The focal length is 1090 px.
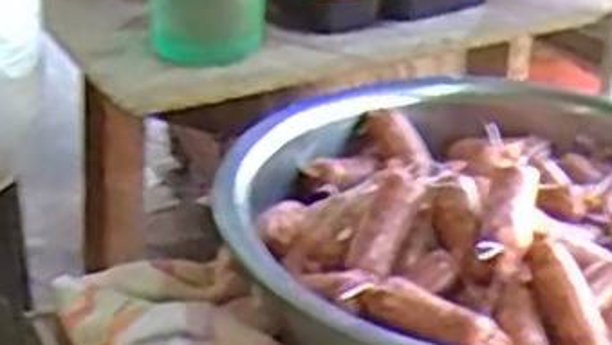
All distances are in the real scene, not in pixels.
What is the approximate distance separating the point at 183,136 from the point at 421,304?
1723 millimetres

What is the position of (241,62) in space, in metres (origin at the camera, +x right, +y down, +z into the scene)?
(-0.051, -0.086, 0.856)

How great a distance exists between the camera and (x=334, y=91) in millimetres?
879

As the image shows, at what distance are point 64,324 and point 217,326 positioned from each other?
0.114 m

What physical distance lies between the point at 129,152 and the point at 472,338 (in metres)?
0.525

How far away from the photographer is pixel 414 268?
673mm

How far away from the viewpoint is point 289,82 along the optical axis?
863 mm

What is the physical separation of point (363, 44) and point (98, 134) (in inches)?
11.33

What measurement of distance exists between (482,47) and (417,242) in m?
0.345

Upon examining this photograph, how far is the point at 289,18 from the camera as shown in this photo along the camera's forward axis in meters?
0.922

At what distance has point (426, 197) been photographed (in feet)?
2.310

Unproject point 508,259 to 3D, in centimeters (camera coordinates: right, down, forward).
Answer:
(11.6, 5.0, 63.3)

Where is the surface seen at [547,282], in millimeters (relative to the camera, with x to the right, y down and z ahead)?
(136, 62, 621)

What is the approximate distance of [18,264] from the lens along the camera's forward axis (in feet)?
3.852

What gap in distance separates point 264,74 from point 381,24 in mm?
146

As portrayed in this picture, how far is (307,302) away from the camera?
23.98 inches

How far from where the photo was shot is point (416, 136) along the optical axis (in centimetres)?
84.2

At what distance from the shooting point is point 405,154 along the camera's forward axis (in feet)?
2.672
